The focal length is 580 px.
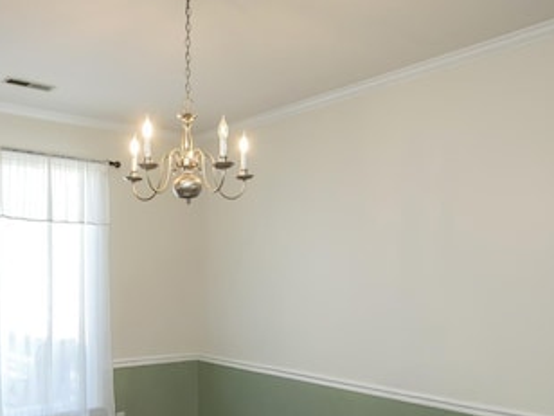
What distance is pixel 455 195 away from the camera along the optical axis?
3.36 metres

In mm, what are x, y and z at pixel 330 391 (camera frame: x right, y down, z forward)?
(342, 1218, 3824)

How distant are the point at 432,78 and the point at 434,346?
151 centimetres

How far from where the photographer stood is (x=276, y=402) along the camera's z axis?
13.6ft

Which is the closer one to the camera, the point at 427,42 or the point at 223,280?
the point at 427,42

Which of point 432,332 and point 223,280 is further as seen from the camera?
point 223,280

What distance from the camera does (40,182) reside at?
155 inches

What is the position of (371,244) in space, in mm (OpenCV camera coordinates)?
(562, 233, 3700)

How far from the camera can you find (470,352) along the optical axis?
3.23 m

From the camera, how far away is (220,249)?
476 cm

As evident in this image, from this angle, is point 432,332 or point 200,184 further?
point 432,332

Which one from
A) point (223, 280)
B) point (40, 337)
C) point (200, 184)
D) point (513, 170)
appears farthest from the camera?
point (223, 280)

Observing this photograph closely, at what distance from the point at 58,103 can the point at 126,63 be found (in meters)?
0.93

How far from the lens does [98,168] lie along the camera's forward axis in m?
4.28

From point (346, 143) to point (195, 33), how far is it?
4.51 feet

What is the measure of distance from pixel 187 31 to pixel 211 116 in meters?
1.62

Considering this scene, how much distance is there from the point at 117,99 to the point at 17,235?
3.78ft

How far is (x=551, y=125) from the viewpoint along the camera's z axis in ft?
10.0

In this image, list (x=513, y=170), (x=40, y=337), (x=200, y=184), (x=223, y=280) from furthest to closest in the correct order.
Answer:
(x=223, y=280)
(x=40, y=337)
(x=513, y=170)
(x=200, y=184)

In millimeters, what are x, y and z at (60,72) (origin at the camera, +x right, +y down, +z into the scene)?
(-1275, -790, 3339)

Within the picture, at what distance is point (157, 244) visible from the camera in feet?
15.3

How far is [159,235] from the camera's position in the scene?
184 inches

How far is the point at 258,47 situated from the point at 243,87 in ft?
2.15
